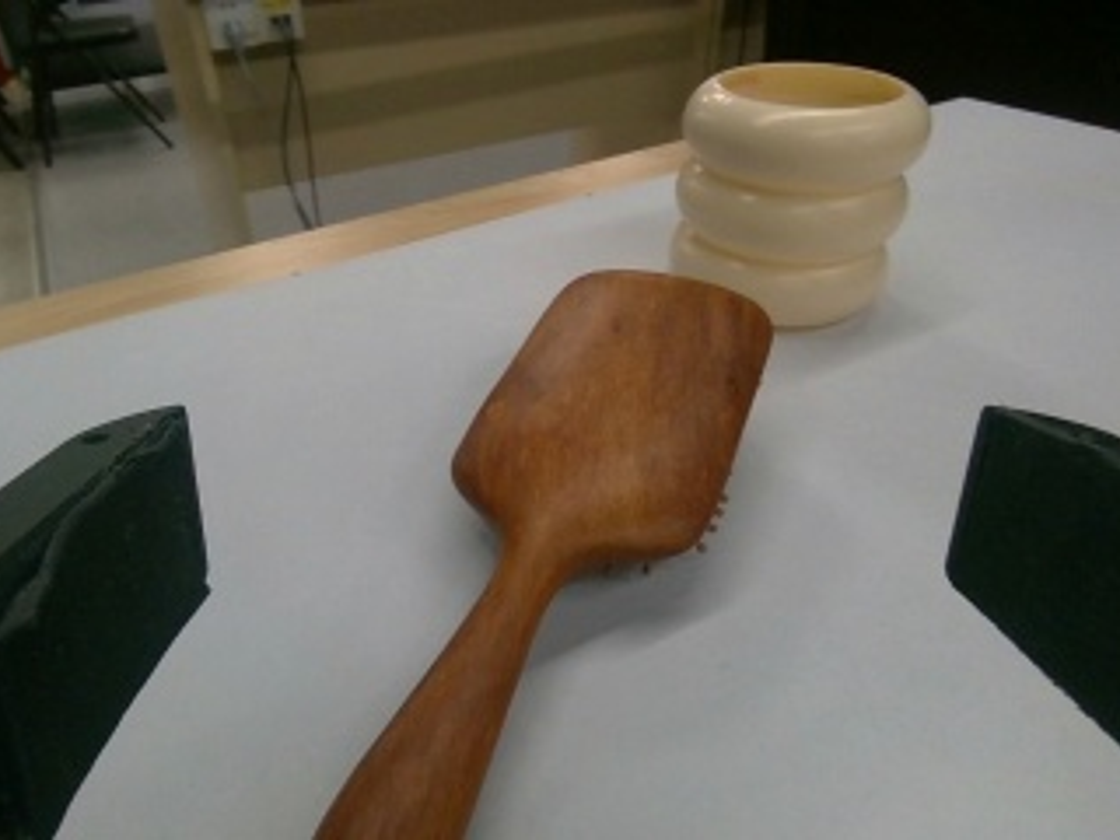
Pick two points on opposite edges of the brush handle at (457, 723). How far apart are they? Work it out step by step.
Physical size ≈ 2.3 cm
Edges: (413, 693), (494, 748)
Apparent size = √((494 − 413)² + (748 − 693)²) = 98 px
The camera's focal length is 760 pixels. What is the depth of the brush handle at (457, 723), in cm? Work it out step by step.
Distance from the camera = focal length × physical size ÷ apparent size = 760 × 2.3 ÷ 98 = 17.8 cm
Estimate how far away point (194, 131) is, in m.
1.753
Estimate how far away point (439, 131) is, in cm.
161.8
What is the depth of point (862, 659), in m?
0.217
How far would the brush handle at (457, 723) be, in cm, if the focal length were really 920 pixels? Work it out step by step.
Distance from the camera = focal length × physical size ÷ apparent size = 920 × 2.3 ÷ 98 = 21.6 cm
